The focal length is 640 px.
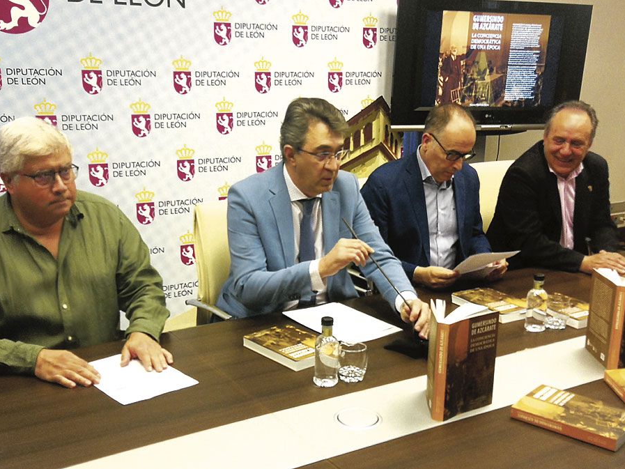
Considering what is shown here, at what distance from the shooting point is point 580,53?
14.9 feet

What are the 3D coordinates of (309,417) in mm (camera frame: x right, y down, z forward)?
(-8, 397, 1391)

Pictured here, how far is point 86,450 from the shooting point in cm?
125

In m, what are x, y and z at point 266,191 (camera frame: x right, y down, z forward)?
(-0.16, -0.15, 2.19)

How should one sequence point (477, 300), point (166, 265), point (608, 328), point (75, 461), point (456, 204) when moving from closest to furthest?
point (75, 461) < point (608, 328) < point (477, 300) < point (456, 204) < point (166, 265)

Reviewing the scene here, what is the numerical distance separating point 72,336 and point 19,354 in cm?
37

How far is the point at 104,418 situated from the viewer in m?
1.36

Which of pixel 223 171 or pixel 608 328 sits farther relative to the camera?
pixel 223 171

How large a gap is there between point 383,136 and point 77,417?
3.26m

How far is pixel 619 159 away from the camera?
5.63 metres

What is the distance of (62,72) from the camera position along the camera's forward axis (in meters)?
3.17

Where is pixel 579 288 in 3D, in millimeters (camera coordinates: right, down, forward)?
(945, 190, 2293)

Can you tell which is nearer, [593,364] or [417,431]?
[417,431]

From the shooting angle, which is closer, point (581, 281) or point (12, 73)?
point (581, 281)

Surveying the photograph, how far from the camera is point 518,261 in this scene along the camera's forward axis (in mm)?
2727

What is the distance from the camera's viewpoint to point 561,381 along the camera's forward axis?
1.59m

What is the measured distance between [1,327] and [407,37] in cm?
306

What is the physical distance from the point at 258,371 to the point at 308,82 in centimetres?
266

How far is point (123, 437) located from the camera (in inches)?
50.9

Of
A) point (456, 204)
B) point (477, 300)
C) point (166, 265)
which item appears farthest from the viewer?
point (166, 265)

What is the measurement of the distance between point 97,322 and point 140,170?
65.6 inches

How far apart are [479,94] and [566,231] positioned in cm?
166

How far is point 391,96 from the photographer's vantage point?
13.7 feet
